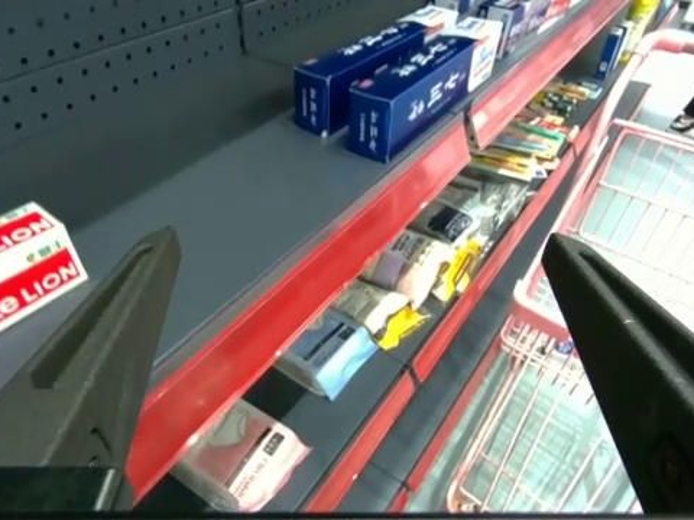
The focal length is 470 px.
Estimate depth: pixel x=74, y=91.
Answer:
46.1 centimeters
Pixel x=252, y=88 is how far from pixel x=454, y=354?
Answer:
92.8 centimeters
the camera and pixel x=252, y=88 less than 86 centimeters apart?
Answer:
yes
